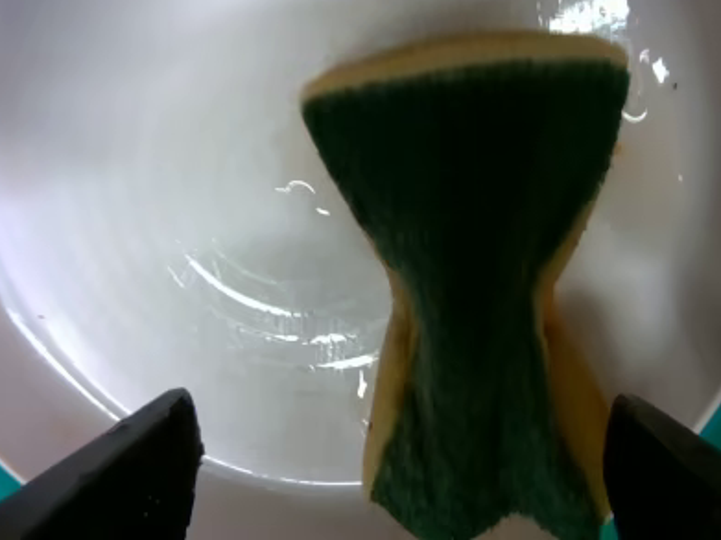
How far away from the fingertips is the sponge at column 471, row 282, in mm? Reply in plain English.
From the fingertips, the distance to the sponge at column 471, row 282 comes to 26 mm.
